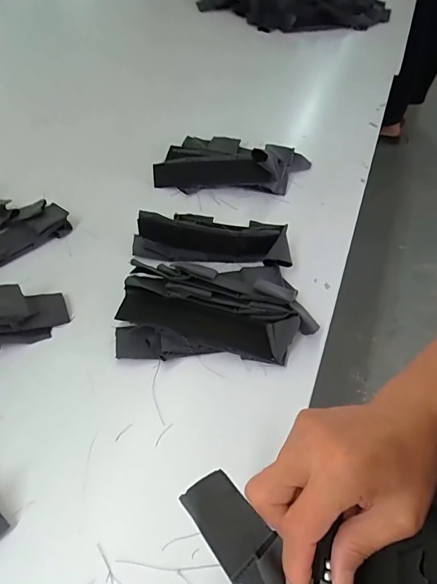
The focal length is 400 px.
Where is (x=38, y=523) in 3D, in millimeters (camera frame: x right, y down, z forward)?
(-151, 193, 337)

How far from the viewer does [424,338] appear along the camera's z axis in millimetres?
1472

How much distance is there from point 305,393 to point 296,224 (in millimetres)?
271

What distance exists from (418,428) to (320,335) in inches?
10.00

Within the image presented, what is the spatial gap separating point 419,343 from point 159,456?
132.6cm

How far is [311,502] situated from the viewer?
196 mm

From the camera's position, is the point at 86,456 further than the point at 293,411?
No

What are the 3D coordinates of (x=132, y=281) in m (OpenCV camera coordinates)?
(-0.100, -0.013, 0.468)

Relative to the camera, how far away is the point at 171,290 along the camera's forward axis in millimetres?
457

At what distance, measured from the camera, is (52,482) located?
35.8cm

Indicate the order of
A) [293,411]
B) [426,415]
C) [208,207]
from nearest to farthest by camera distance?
[426,415] < [293,411] < [208,207]

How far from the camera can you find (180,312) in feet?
1.523

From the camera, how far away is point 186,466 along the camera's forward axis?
37.7 centimetres

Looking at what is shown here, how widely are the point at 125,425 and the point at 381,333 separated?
1258 millimetres

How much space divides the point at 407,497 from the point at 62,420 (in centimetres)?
31.8

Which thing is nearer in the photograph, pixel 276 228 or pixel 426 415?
pixel 426 415

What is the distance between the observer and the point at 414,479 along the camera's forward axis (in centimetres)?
20.5

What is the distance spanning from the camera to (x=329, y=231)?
60.0 cm

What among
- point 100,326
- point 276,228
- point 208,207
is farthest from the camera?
point 208,207

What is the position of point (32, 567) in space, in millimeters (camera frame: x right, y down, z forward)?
(-147, 217, 317)

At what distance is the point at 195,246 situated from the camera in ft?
1.772

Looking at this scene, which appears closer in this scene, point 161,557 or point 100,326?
point 161,557

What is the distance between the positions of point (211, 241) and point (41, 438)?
298 millimetres
